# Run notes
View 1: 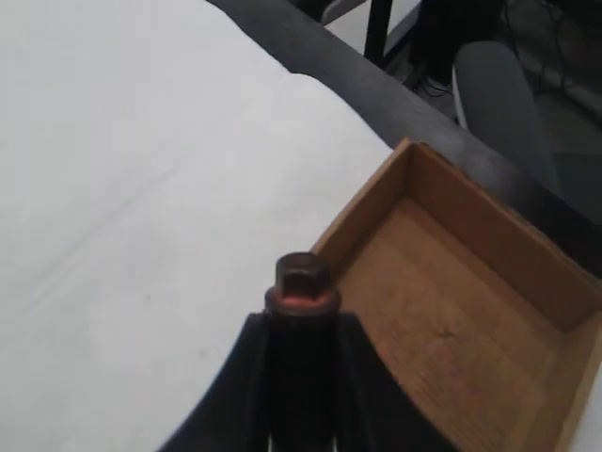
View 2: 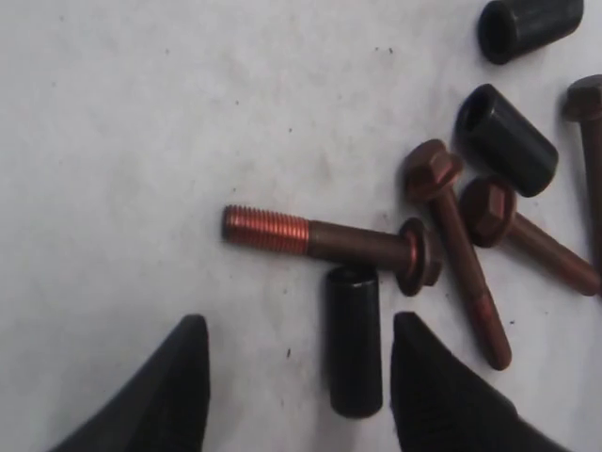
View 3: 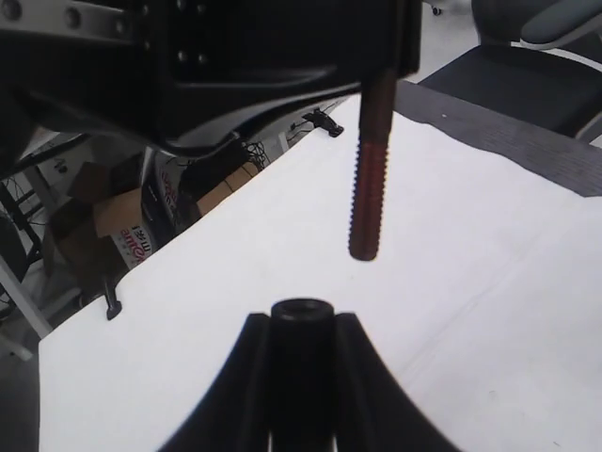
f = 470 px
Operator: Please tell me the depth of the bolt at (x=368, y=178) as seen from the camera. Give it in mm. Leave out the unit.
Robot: 103
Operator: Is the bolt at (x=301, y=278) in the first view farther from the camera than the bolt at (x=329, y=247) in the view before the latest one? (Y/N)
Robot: N
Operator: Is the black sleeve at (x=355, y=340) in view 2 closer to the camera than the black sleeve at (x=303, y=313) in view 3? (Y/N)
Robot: N
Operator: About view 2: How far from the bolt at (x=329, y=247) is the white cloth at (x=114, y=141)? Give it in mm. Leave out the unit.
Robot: 62
